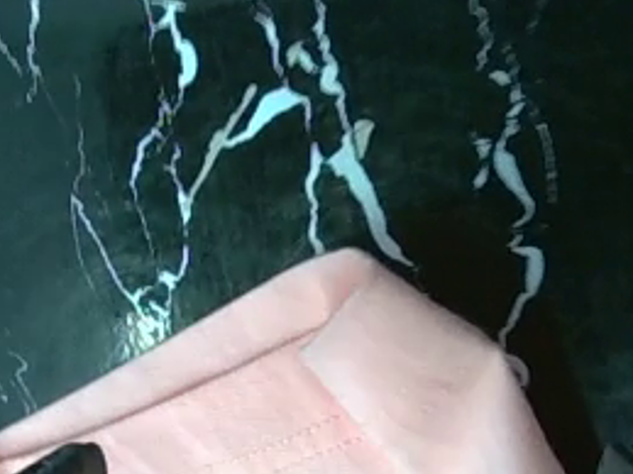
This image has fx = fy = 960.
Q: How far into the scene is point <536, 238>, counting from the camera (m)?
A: roughly 0.192 m
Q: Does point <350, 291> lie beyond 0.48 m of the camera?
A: no
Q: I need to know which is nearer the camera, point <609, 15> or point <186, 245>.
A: point <609, 15>
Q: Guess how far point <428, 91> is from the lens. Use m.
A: roughly 0.196 m
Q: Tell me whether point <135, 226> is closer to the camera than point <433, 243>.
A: no
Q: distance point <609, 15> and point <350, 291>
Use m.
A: roughly 0.074 m
